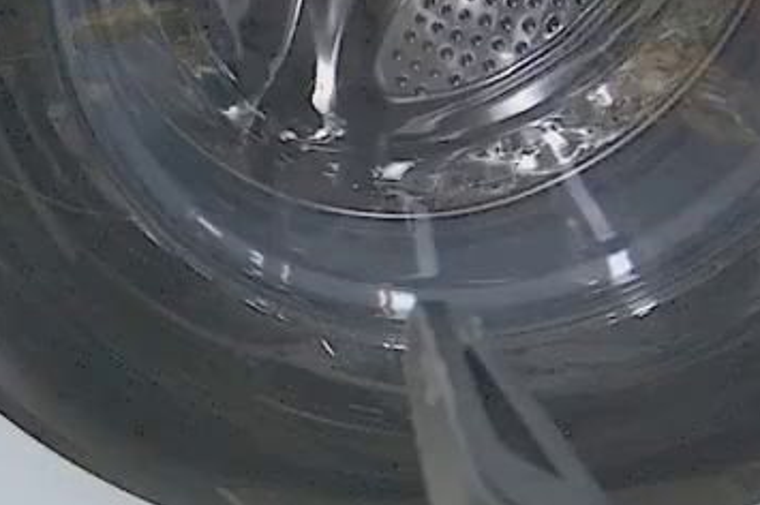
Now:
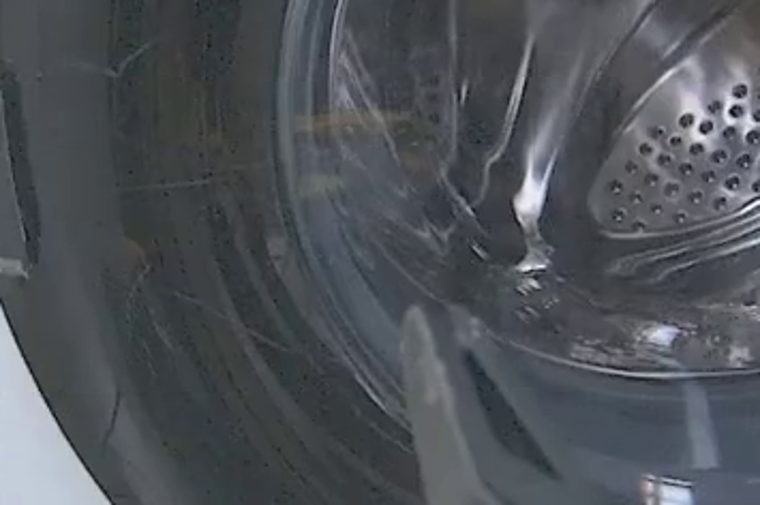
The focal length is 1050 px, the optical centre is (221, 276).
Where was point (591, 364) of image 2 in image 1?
[351, 208]
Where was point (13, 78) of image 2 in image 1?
out of view
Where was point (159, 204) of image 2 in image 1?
out of view
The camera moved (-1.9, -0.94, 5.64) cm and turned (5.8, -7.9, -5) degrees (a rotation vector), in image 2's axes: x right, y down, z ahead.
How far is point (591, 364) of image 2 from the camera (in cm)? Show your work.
Same point in image 1: (351, 208)
Lens distortion: small
Corrected for the turn = (351, 208) rotated by (-5.8, 7.9, 5) degrees = (502, 332)
Shift in x = 502 - 591 = -89 px
Pixels from centre = 502 - 221 = 281 px
Depth = (focal length * move right - pixels from centre * move ahead) / shift = (1050 * (-1.9) - 281 * 5.64) / (-89) = (-1995 - 1584.84) / (-89) = -3579.84 / (-89) = 40.2 cm
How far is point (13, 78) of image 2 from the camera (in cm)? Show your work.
Same point in image 1: out of view, so can't triangulate
Estimated depth ~ 30.0 cm
